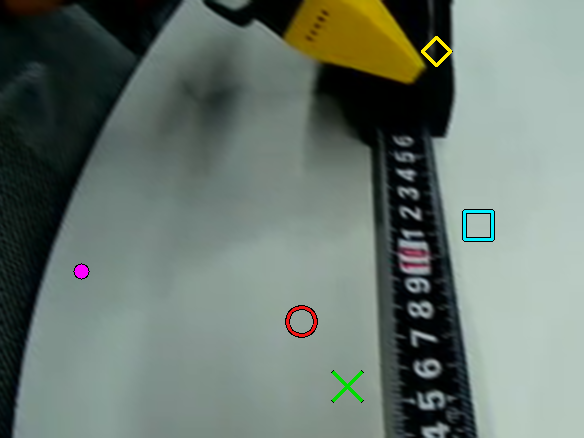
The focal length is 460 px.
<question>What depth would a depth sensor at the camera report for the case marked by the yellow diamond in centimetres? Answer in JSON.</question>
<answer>{"result_cm": 16.7}</answer>
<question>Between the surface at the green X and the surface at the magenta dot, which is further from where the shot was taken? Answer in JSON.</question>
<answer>{"result": "surface at the magenta dot"}</answer>
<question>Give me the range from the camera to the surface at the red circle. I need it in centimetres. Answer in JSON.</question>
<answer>{"result_cm": 16.1}</answer>
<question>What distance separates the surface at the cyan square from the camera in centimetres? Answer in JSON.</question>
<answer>{"result_cm": 16.3}</answer>
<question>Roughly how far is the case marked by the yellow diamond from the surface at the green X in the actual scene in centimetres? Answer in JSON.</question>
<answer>{"result_cm": 12.8}</answer>
